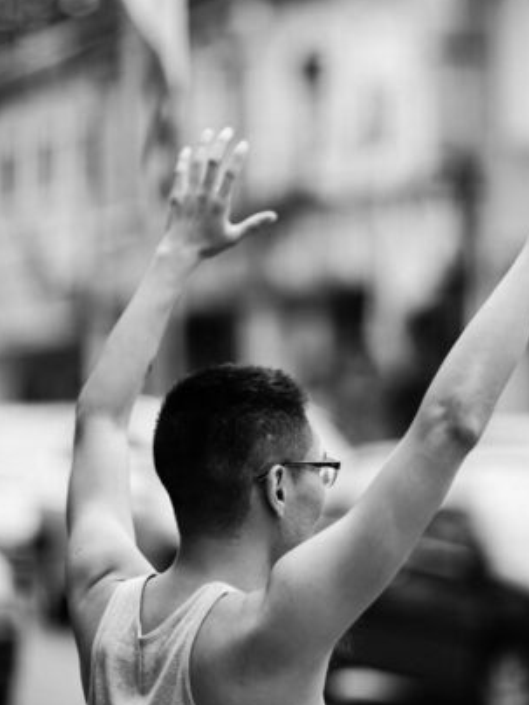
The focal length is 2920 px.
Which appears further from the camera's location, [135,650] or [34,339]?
[34,339]

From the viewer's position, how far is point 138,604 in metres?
4.09

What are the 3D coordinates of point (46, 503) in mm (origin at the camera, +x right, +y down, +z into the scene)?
(-2408, 1667, 32247)

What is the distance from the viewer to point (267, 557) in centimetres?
404

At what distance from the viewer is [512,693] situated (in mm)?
17200

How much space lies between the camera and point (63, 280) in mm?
53382

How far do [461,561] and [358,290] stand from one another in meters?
22.6

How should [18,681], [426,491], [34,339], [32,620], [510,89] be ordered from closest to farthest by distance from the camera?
[426,491], [18,681], [32,620], [510,89], [34,339]

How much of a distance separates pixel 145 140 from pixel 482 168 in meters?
29.3

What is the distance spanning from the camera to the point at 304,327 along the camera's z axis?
42.6m

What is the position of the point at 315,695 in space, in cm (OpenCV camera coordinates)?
(7, 44, 376)

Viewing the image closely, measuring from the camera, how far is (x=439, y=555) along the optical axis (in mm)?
18574

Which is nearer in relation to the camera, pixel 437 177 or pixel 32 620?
pixel 32 620

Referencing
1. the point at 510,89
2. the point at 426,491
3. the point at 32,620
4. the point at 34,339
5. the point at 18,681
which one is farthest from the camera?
the point at 34,339

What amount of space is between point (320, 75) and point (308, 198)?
1944 mm

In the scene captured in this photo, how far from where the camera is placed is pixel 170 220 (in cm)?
485

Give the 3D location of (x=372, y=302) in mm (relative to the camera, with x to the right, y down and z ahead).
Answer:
(1472, -677, 39663)

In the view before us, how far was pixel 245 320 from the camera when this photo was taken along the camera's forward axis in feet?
145

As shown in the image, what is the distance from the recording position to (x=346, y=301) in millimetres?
41441

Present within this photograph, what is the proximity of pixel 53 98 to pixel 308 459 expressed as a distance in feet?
164

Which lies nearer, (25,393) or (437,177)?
(437,177)

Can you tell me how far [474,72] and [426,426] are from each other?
3354cm

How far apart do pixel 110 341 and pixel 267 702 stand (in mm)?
1197
